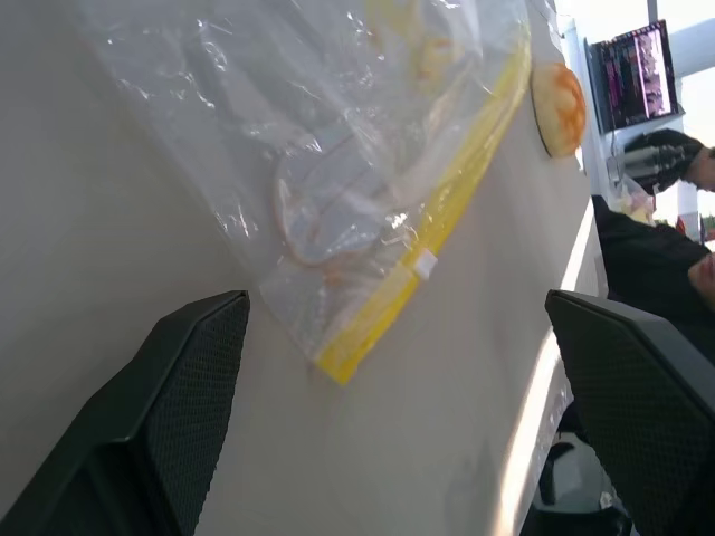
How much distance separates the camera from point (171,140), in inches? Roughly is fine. 4 in
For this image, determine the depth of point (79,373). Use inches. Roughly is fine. 3 in
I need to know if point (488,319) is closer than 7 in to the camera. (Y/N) N
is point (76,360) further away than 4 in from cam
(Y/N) N
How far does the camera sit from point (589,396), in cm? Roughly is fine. 8 cm
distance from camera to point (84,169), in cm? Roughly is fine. 8 cm
